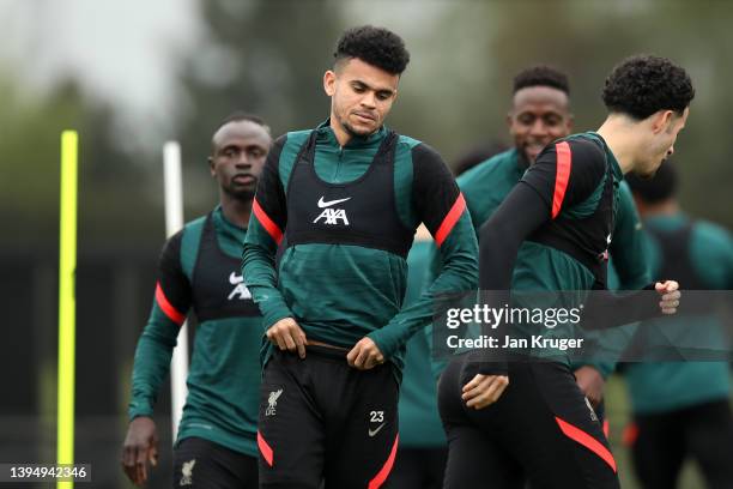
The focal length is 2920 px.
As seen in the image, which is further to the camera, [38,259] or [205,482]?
[38,259]

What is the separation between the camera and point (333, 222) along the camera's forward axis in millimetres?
11414

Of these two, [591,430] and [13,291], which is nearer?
[591,430]

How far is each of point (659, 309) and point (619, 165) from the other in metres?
0.92

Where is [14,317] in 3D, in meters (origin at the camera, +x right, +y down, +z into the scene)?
(-5.87, 1.21, 48.78)

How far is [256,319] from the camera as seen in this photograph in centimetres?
1363

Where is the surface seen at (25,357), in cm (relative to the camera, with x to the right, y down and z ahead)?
(-570, 189, 4881)

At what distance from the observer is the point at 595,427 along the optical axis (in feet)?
36.3

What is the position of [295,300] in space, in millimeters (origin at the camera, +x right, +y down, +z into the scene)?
(-280, 219, 11492)

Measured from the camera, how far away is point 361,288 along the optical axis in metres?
11.4

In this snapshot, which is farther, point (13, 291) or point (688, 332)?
point (13, 291)

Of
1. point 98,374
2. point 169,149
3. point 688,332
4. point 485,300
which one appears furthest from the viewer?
point 98,374

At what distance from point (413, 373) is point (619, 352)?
4.66 m

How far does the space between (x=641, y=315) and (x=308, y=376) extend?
167cm

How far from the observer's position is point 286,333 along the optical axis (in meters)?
11.2

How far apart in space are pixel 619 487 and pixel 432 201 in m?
1.42

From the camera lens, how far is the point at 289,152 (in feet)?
38.8

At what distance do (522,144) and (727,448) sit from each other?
201 inches

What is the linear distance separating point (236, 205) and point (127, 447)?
1382 millimetres

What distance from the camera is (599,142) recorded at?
36.6ft

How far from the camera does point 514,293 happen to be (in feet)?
37.5

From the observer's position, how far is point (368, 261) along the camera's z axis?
11422 millimetres

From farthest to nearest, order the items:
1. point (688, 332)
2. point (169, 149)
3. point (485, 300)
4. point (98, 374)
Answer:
point (98, 374) > point (169, 149) > point (688, 332) > point (485, 300)
